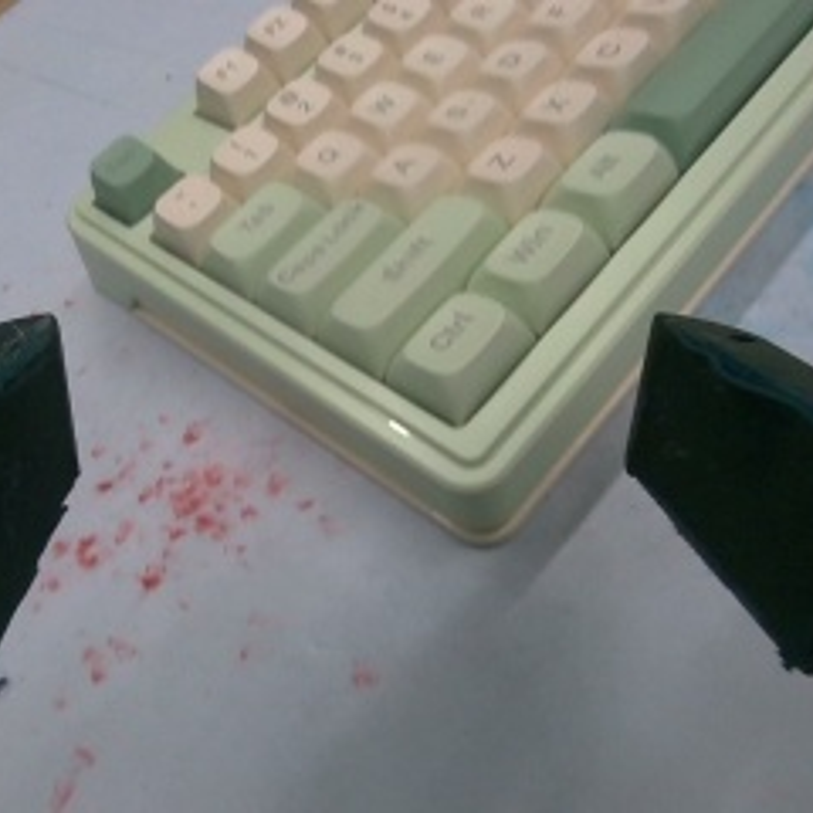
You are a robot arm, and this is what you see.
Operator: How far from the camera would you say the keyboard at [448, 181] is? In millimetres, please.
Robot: The depth is 156 millimetres.
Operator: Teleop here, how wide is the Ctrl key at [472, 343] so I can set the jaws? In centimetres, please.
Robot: 2.2 centimetres
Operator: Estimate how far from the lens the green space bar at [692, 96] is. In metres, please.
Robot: I'd estimate 0.143 metres.
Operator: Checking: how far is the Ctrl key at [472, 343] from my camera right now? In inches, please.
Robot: The camera is 5.0 inches from the Ctrl key at [472, 343].
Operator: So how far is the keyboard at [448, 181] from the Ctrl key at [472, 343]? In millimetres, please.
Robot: About 46 millimetres.
